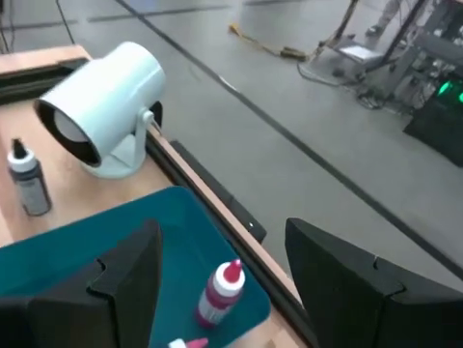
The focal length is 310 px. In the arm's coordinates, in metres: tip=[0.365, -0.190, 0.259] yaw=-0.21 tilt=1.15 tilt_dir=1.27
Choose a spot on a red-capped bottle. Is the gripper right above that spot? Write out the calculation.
Red-capped bottle: pixel (220, 296)
Going straight down, the gripper lands: below the image
Gap right in the image ≈ 0.050 m
Gap up in the image ≈ 0.064 m
Image right, in the arm's axes = (cos(yaw), sin(yaw)) = (cos(-0.21), sin(-0.21)) = (0.978, -0.208)
Image up, in the arm's axes = (-sin(yaw), cos(yaw)) = (0.208, 0.978)
Move = gap right * image right + gap up * image up = 0.050 * (0.978, -0.208) + 0.064 * (0.208, 0.978) = (0.062, 0.052) m
Goal = tip + move = (0.365, -0.190) + (0.062, 0.052) = (0.427, -0.138) m
Distance to move = sqrt(0.062^2 + 0.052^2) = 0.081 m
Lined up (within 0.02 m)? 0.081 >= 0.02, so no
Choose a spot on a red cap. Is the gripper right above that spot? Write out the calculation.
Red cap: pixel (233, 270)
Going straight down, the gripper lands: below the image
Gap right in the image ≈ 0.056 m
Gap up in the image ≈ 0.075 m
Image right, in the arm's axes = (cos(yaw), sin(yaw)) = (cos(-0.21), sin(-0.21)) = (0.978, -0.208)
Image up, in the arm's axes = (-sin(yaw), cos(yaw)) = (0.208, 0.978)
Move = gap right * image right + gap up * image up = 0.056 * (0.978, -0.208) + 0.075 * (0.208, 0.978) = (0.070, 0.062) m
Goal = tip + move = (0.365, -0.190) + (0.070, 0.062) = (0.435, -0.128) m
Distance to move = sqrt(0.070^2 + 0.062^2) = 0.094 m
Lined up (within 0.02 m)? 0.094 >= 0.02, so no
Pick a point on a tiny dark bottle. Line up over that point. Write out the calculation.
Tiny dark bottle: pixel (25, 172)
Going straight down, the gripper lands: below the image
Gap right in the image ≈ -0.171 m
Gap up in the image ≈ 0.190 m
Image right, in the arm's axes = (cos(yaw), sin(yaw)) = (cos(-0.21), sin(-0.21)) = (0.978, -0.208)
Image up, in the arm's axes = (-sin(yaw), cos(yaw)) = (0.208, 0.978)
Move = gap right * image right + gap up * image up = -0.171 * (0.978, -0.208) + 0.190 * (0.208, 0.978) = (-0.128, 0.221) m
Goal = tip + move = (0.365, -0.190) + (-0.128, 0.221) = (0.237, 0.031) m
Distance to move = sqrt((-0.128)^2 + 0.221^2) = 0.255 m
Lined up before the move (within 0.02 m)? 0.255 >= 0.02, so no
